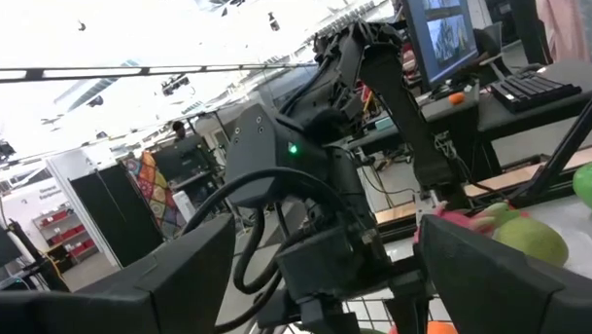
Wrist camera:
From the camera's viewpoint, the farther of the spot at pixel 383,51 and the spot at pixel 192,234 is the spot at pixel 383,51.
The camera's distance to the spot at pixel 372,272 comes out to 9.3 inches.
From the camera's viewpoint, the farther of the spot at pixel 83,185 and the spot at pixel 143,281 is the spot at pixel 83,185.
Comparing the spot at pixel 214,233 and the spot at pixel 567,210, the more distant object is the spot at pixel 567,210.
